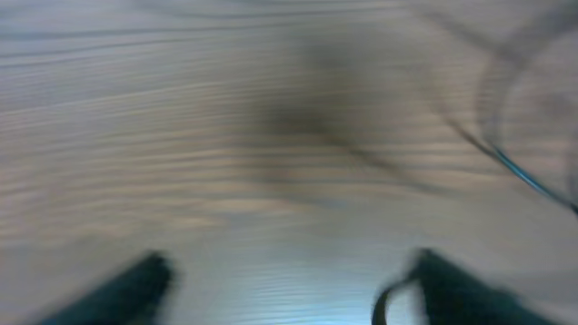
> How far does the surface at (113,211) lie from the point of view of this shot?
approx. 27.3 centimetres
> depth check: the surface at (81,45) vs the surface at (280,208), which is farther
the surface at (81,45)
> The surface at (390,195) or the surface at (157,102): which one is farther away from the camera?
the surface at (157,102)
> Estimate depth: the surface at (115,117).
approx. 29.4 centimetres
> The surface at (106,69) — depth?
approx. 30.8 centimetres
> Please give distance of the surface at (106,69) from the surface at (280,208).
approx. 23.4 centimetres
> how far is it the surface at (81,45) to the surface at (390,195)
approx. 35.4 centimetres
